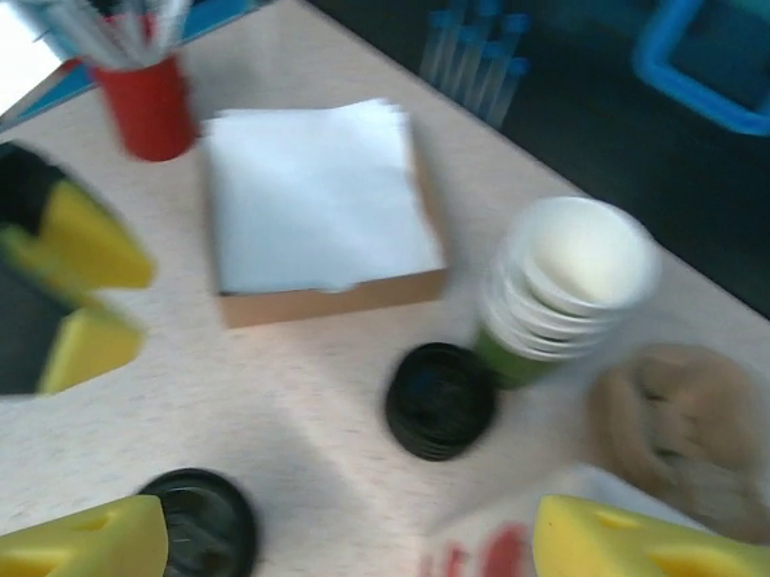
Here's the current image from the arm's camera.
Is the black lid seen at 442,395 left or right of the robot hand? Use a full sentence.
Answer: From the hand's current position, the black lid seen at 442,395 is to the right.
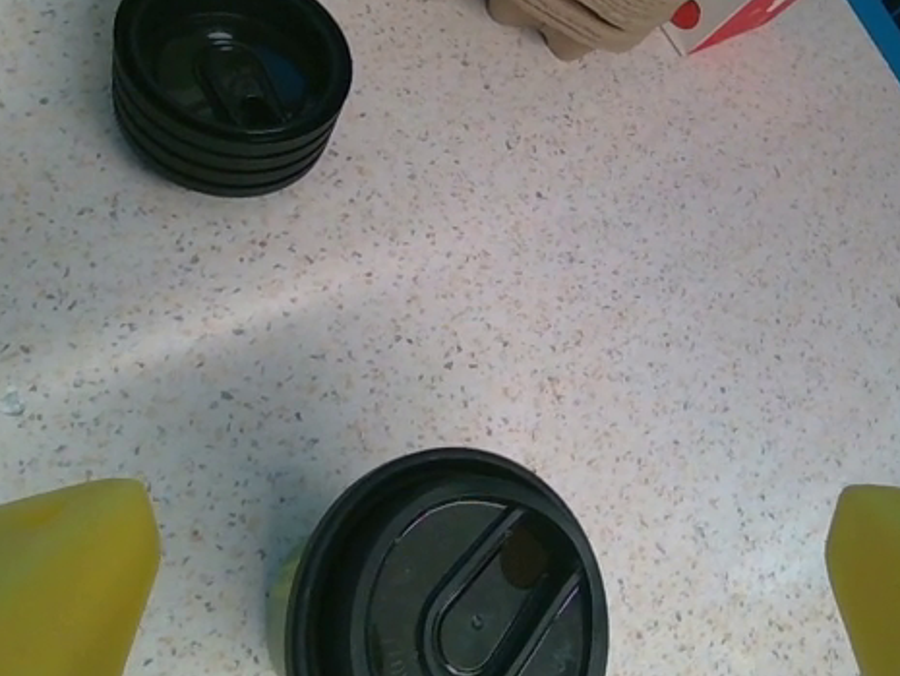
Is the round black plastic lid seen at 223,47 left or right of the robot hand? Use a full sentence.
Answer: From the hand's current position, the round black plastic lid seen at 223,47 is to the left.
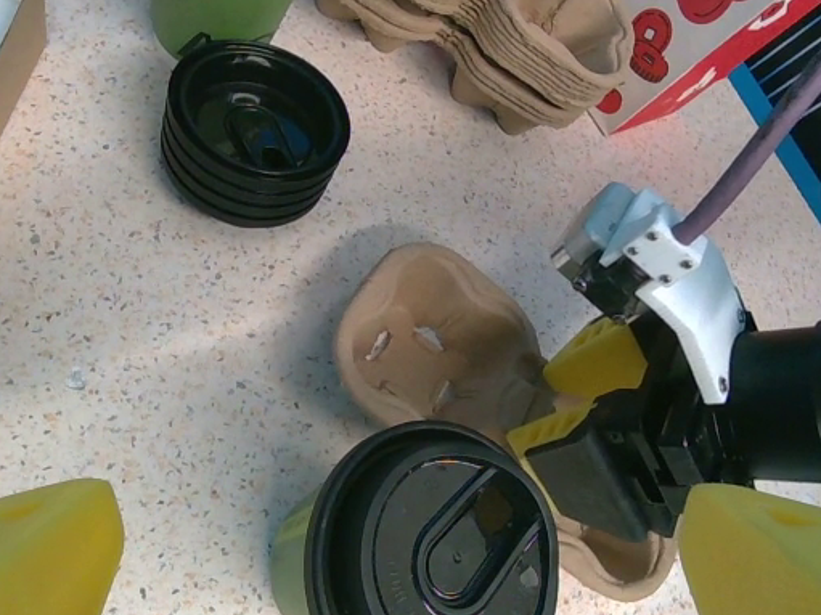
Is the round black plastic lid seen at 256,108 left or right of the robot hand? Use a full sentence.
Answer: From the hand's current position, the round black plastic lid seen at 256,108 is to the left.
